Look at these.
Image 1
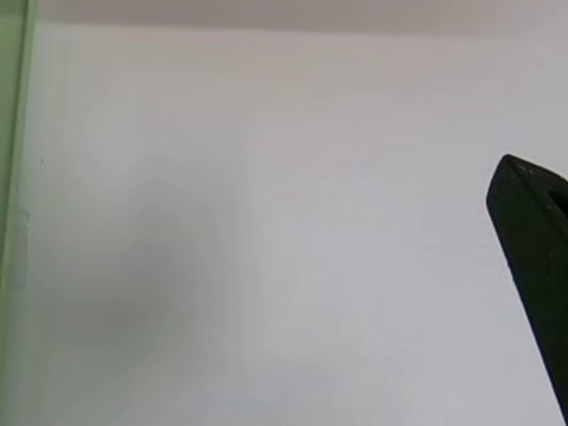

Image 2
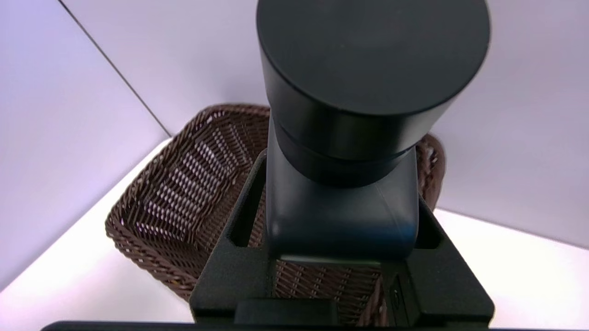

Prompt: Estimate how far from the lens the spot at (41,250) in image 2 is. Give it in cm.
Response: Relative to the camera, the spot at (41,250) in image 2 sits at a depth of 46.7 centimeters.

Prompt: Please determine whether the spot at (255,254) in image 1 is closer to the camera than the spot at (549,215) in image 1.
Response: no

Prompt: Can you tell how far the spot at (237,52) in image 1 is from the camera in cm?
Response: The range from the camera to the spot at (237,52) in image 1 is 33.6 centimeters.

